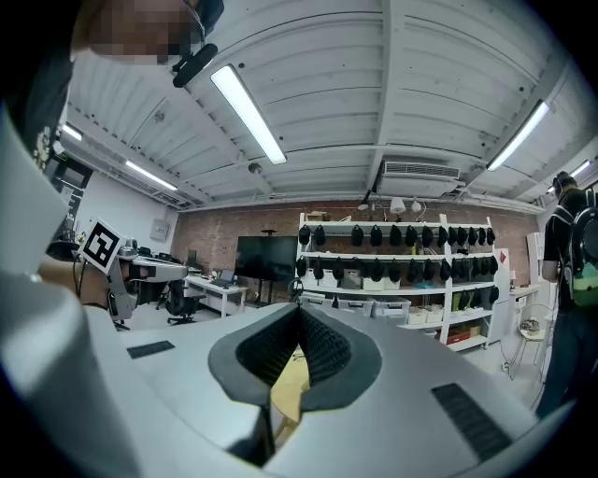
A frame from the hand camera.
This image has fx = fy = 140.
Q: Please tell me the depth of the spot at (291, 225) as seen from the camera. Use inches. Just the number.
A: 109.0
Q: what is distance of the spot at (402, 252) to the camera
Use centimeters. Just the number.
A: 202.6
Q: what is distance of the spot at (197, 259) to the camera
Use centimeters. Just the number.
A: 336.6
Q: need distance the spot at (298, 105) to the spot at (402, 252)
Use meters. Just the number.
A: 2.543
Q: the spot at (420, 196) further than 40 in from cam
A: Yes
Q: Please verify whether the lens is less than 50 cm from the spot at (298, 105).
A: No
